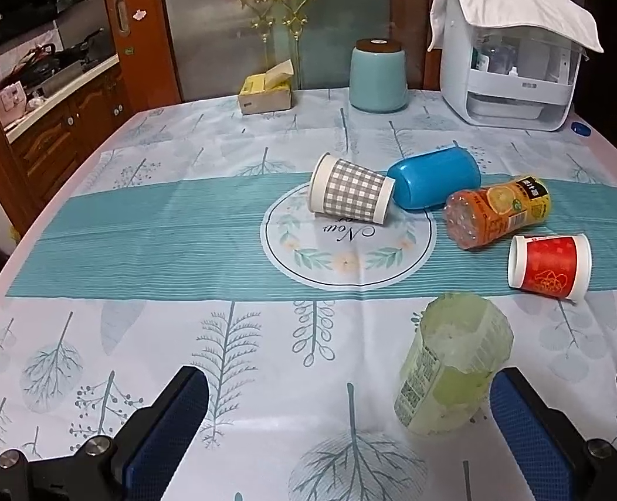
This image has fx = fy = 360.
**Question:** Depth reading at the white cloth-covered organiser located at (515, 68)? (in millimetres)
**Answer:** approximately 507 millimetres

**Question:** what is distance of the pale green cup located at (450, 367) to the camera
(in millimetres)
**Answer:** approximately 170 millimetres

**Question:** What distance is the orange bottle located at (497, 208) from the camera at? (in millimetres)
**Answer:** approximately 337 millimetres

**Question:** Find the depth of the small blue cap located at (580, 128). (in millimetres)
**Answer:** approximately 600 millimetres

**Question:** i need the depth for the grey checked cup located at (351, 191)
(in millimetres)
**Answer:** approximately 379 millimetres

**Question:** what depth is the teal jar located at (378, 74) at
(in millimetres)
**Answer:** approximately 593 millimetres

